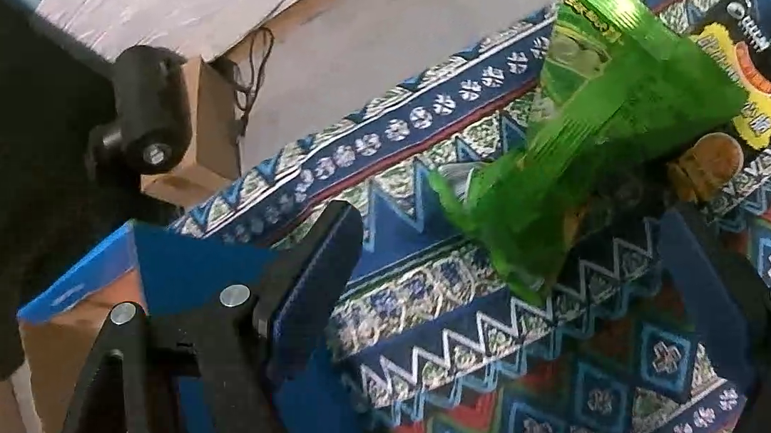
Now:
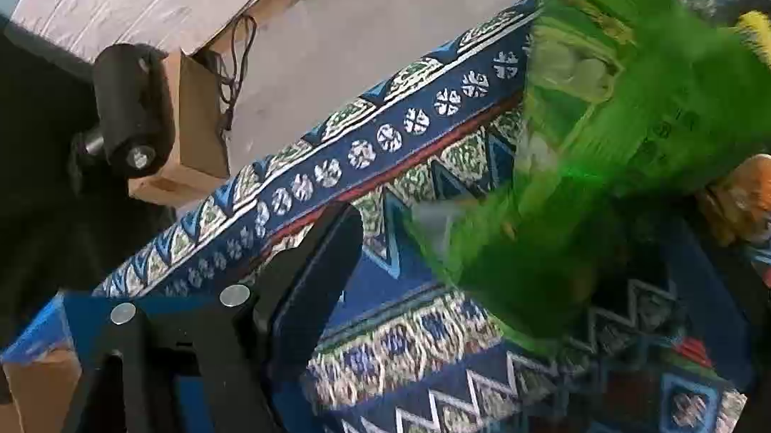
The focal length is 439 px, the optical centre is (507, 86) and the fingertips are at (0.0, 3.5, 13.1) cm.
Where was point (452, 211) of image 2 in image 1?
[470, 178]
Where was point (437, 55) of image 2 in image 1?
[462, 54]
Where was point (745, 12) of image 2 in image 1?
[709, 24]
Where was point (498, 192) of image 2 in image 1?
[507, 163]
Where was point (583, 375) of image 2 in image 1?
[574, 320]
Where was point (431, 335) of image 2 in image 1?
[448, 281]
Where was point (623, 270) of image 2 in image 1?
[608, 229]
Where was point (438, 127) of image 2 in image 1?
[462, 110]
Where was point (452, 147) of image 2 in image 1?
[472, 125]
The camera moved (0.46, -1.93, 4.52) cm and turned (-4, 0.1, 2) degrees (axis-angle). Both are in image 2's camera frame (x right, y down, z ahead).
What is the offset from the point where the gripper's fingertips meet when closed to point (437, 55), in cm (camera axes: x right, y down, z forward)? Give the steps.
Same point in image 1: (462, 54)
Lens distortion: small
Without the rotation = (462, 54) rotated by (4, -0.1, -2) degrees = (459, 25)
Shift in y = 25 - 55 = -30 px
Pixels from centre = 25 - 86 = -61 px
Depth = (focal length * move down - pixels from centre * move ahead) / shift = (439 * (-1.93) - (-61) * 4.52) / (-30) = (-847.27 - (-275.72)) / (-30) = -571.55 / (-30) = 19.1 cm
Right of the camera = (x - centre x) * depth / focal length = (437 - 507) * 19.1 / 439 = -3.0 cm
Down from the camera = (y - centre y) * depth / focal length = (55 - 86) * 19.1 / 439 = -1.3 cm
From the fingertips = (right, down, depth) - fingertips = (-3.0, -1.3, 19.1) - (0.0, 3.5, 13.1) = (-3.0, -4.8, 6.0) cm
Would the fingertips close on that exact spot? no
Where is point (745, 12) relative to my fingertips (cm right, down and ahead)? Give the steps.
Same point in image 1: (709, 24)
Lens distortion: too large to triangulate
Estimated depth ~ 15.5 cm
Right of the camera ~ 9.5 cm
Down from the camera ~ -3.0 cm
From the fingertips = (right, down, depth) - fingertips = (9.5, -3.0, 15.5) - (0.0, 3.5, 13.1) = (9.5, -6.5, 2.4) cm
Would the fingertips close on that exact spot? no
